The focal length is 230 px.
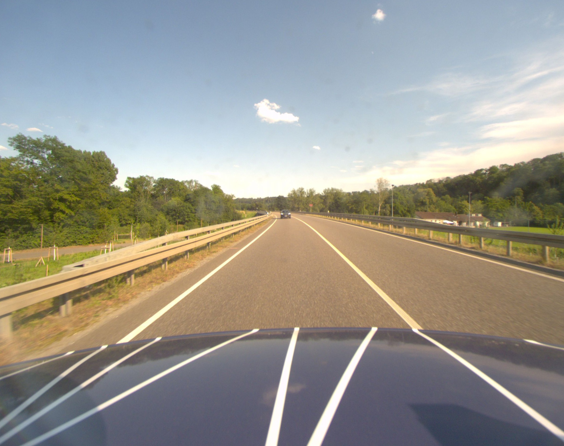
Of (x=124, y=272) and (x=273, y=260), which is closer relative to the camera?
(x=124, y=272)

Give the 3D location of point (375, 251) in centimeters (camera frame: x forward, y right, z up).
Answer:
(832, 350, -104)

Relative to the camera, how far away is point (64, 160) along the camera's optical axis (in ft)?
144

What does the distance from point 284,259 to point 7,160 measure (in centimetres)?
5412

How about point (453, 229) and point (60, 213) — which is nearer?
point (453, 229)

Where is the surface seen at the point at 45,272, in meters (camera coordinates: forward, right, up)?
(23.24, -21.75, -4.49)

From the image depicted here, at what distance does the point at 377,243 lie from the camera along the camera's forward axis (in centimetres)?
981

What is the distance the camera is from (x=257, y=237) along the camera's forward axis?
1448cm

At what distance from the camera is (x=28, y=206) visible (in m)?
37.5

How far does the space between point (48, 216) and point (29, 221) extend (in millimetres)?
2802

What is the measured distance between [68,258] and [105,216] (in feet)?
66.9

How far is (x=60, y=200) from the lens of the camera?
1715 inches

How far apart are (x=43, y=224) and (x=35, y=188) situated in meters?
5.86

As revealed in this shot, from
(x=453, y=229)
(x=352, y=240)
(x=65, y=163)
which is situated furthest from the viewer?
(x=65, y=163)

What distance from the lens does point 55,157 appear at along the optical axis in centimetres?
4379

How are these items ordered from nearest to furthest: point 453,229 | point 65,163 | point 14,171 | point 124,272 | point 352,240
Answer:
point 124,272 → point 453,229 → point 352,240 → point 14,171 → point 65,163

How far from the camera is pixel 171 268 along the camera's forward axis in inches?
292

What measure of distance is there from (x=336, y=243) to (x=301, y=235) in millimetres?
4375

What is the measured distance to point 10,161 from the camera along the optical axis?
39.0 m

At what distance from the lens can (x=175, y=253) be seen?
6689 mm

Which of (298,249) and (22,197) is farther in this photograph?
(22,197)

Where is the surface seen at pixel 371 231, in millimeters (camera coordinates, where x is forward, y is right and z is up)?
(14725, 5967, -539)

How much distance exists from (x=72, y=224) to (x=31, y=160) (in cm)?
1408
